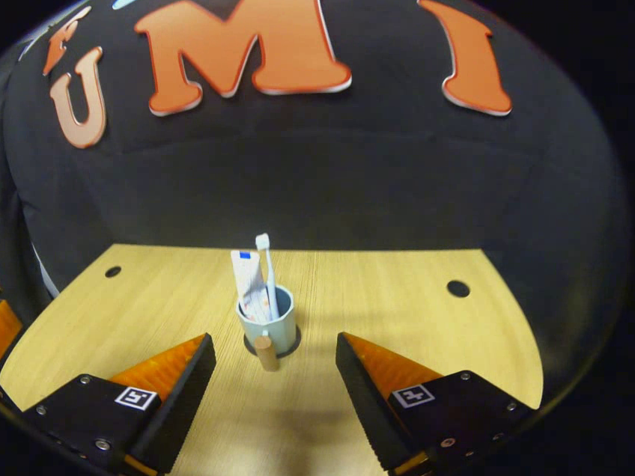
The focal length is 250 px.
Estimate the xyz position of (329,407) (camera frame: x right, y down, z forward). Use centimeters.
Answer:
(3.2, 26.7, 25.9)

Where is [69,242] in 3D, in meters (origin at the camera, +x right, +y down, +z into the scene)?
(-0.887, 0.016, 0.521)

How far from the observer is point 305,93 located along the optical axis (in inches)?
13.15

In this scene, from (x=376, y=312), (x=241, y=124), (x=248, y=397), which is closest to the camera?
(x=248, y=397)

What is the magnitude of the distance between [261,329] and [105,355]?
0.35 m

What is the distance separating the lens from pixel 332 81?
319 millimetres

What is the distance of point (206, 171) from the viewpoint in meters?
0.44

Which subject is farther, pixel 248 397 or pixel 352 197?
pixel 352 197

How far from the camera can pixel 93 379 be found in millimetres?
51

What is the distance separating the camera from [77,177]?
419 mm

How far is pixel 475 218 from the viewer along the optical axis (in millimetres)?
484

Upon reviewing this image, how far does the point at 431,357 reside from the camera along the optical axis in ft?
1.07

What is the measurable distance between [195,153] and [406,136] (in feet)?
1.33

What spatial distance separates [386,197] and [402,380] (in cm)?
42.3

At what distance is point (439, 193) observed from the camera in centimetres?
45.2

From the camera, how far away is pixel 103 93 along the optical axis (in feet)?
0.90

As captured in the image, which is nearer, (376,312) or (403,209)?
(376,312)

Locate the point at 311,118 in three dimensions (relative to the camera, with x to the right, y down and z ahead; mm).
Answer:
(-2, -230, 366)

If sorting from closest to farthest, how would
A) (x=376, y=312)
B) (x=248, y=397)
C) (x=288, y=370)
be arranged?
(x=248, y=397)
(x=288, y=370)
(x=376, y=312)

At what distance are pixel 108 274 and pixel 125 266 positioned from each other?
61 mm

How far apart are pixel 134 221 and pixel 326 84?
2.057ft

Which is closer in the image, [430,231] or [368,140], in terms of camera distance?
[368,140]

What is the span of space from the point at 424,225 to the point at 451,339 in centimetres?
28.2
